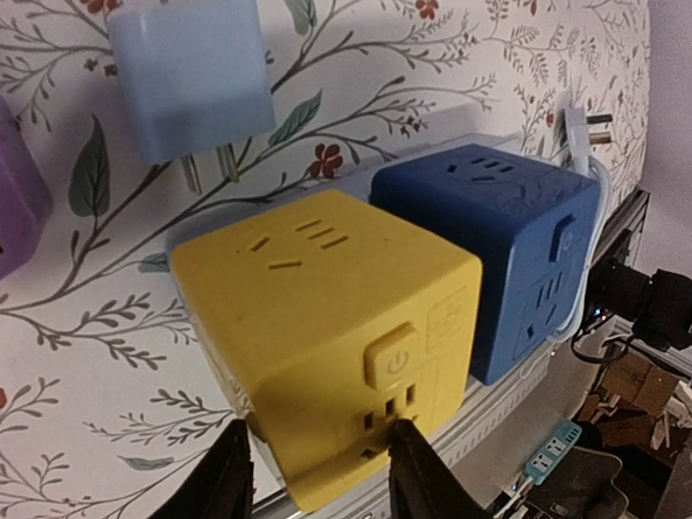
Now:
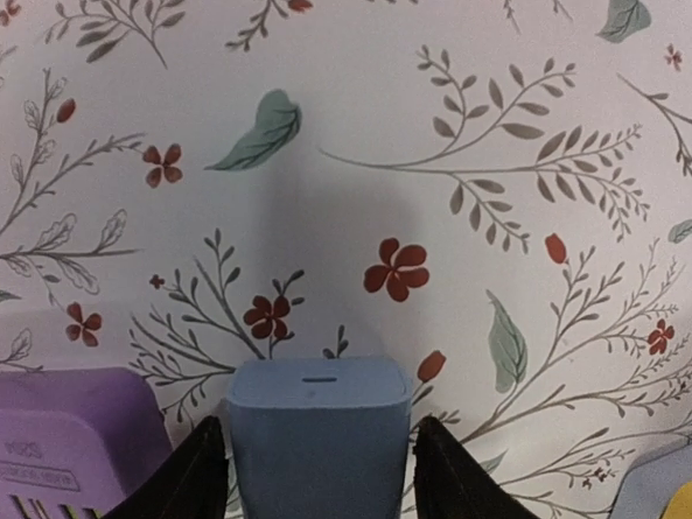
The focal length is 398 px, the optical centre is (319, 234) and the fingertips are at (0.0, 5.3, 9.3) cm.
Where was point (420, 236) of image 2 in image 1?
out of view
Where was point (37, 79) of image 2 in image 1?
out of view
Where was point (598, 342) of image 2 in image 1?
out of view
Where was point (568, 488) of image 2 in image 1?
[389, 134]
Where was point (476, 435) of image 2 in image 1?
[291, 74]
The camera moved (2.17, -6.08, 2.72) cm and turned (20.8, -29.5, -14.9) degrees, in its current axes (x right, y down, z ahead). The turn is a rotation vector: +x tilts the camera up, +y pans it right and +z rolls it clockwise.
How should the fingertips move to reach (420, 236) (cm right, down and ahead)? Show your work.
In image 1: out of view, so can't triangulate
Depth by eye: about 10.1 cm
Right of the camera = (x - centre x) * depth / focal length = (420 - 319) * 10.1 / 398 = 2.6 cm
Down from the camera = (y - centre y) * depth / focal length = (236 - 234) * 10.1 / 398 = 0.1 cm
Offset = (right, down, depth) - fingertips = (2.6, 0.1, 10.1) - (0.0, 5.3, 9.3) = (2.6, -5.2, 0.8) cm
Would closing now pinch that exact spot? no
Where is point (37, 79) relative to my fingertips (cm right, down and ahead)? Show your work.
In image 1: out of view, so can't triangulate
Depth by eye: about 9.9 cm
Right of the camera: about -9.0 cm
Down from the camera: about -4.9 cm
Offset = (right, down, depth) - fingertips = (-9.0, -4.9, 9.9) - (0.0, 5.3, 9.3) = (-9.0, -10.2, 0.6) cm
Would closing now pinch that exact spot? no
